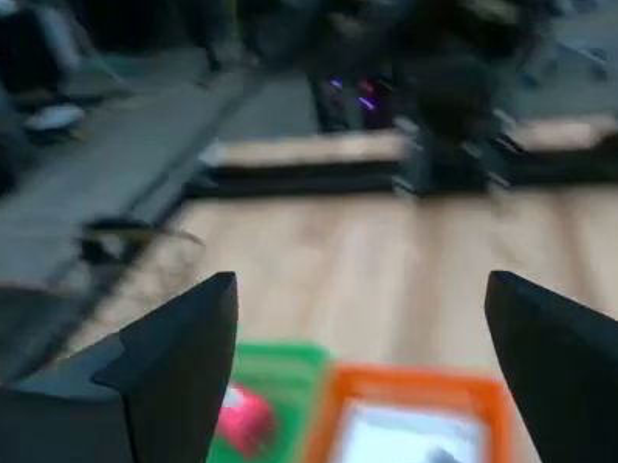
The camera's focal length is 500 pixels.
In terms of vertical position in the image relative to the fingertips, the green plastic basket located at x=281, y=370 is further down.
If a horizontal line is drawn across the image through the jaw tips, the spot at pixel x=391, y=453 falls below it.
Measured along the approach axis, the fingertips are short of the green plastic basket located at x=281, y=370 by 21 centimeters.
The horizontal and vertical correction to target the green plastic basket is 4 centimeters left and 18 centimeters down.
